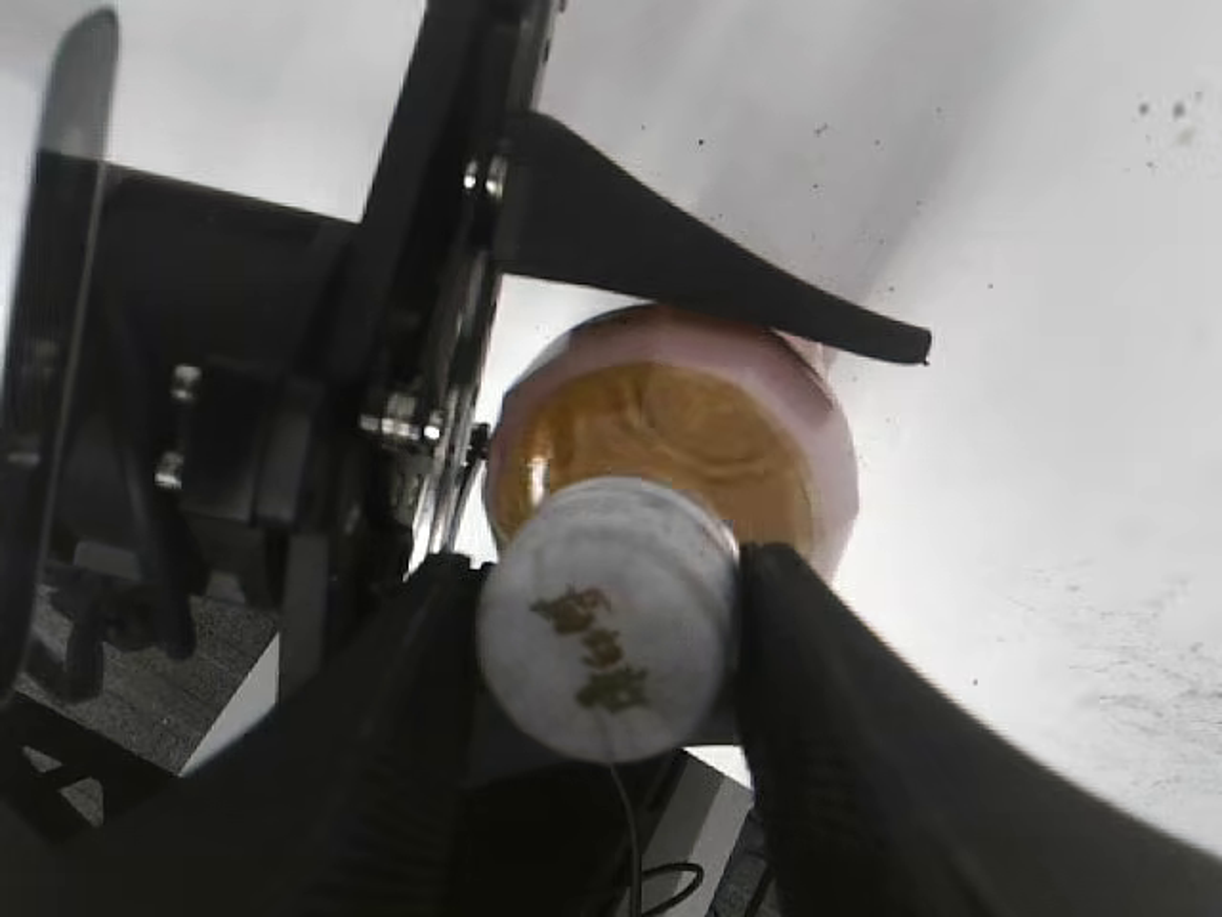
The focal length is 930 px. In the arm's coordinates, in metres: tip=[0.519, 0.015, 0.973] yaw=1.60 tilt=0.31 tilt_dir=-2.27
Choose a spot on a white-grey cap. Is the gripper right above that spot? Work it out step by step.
White-grey cap: pixel (608, 616)
Going straight down, the gripper lands at: (606, 619)
Error right in the image ≈ 0.004 m
Error up in the image ≈ 0.009 m
Image right, in the arm's axes = (cos(yaw), sin(yaw)) = (cos(1.60), sin(1.60)) = (-0.029, 1.000)
Image up, in the arm's axes = (-sin(yaw), cos(yaw)) = (-1.000, -0.029)
Move = error right × image right + error up × image up = 0.004 × (-0.029, 1.000) + 0.009 × (-1.000, -0.029) = (-0.009, 0.004) m
Goal = tip + move = (0.519, 0.015) + (-0.009, 0.004) = (0.510, 0.019) m
Length of the move = √((-0.009)² + 0.004²) = 0.010 m
Lined up (within 0.02 m)? 0.010 < 0.02, so yes
